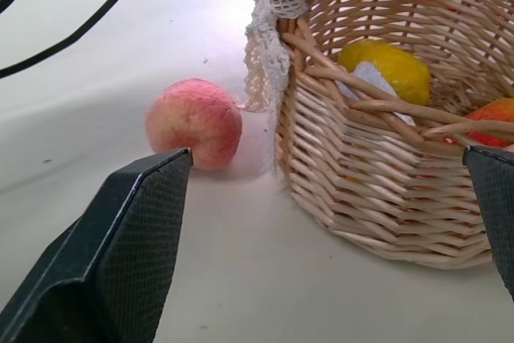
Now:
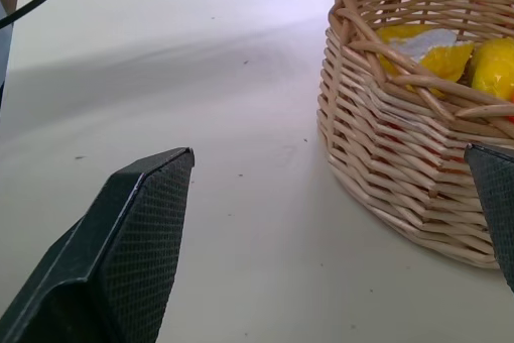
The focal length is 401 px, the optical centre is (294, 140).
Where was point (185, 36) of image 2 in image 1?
[146, 46]
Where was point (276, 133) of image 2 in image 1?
hidden
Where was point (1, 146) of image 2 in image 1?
out of view
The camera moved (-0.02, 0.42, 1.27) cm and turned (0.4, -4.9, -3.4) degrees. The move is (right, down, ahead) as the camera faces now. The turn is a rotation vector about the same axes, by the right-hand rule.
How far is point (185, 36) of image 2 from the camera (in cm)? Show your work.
Match in image 1: (146, 46)
Lens distortion: small
Without the rotation = (146, 46) rotated by (-0.4, 4.9, 3.4) degrees = (190, 44)
Parallax in y = 44 − 36 = 8 px, too small to triangulate
Depth by eye ≈ 37.3 cm
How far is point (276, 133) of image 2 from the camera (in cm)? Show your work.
Match in image 1: hidden, so can't triangulate
Depth by eye ≈ 27.4 cm
